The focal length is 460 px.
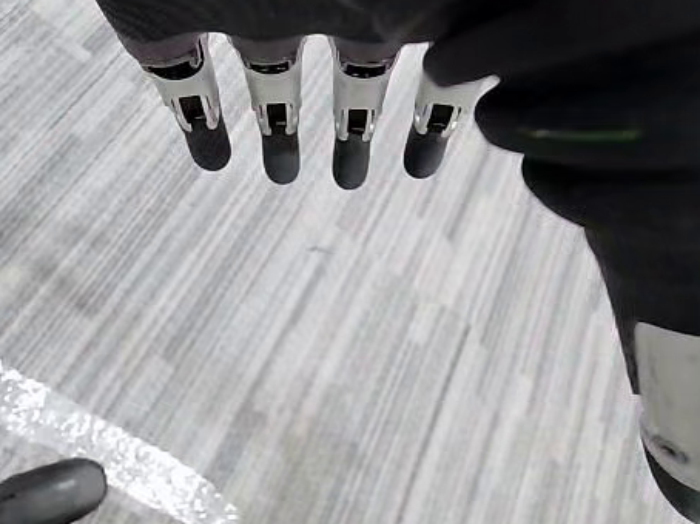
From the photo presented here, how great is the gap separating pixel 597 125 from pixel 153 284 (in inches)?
22.19

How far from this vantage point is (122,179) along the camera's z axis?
57.8cm

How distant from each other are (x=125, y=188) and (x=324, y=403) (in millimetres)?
376

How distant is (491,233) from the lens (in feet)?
2.808

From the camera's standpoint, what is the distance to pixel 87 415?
0.486 m

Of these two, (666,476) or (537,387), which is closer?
(666,476)

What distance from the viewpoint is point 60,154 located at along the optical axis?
0.555 m

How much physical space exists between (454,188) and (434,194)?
49 mm

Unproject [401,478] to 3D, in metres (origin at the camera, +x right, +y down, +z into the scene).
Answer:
(0.073, 0.307, 0.646)

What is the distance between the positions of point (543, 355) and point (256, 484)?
0.554 m

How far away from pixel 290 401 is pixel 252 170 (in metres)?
0.323

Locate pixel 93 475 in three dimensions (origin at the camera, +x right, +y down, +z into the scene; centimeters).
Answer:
(-25.7, 21.3, 44.2)

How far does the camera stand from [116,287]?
1.760ft

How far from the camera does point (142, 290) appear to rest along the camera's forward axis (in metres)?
0.548

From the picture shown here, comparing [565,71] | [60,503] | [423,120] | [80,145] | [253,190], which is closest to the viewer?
[565,71]

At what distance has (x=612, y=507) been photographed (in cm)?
83.4

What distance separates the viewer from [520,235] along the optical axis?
0.891m

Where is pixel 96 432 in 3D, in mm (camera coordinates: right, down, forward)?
(-277, 186, 485)

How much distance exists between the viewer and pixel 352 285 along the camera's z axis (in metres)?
0.690

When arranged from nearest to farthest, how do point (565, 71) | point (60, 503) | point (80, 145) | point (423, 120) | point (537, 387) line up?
1. point (565, 71)
2. point (423, 120)
3. point (60, 503)
4. point (80, 145)
5. point (537, 387)

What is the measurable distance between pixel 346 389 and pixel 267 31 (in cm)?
59.8

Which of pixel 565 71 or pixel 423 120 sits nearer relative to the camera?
pixel 565 71

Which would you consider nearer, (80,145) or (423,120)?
(423,120)
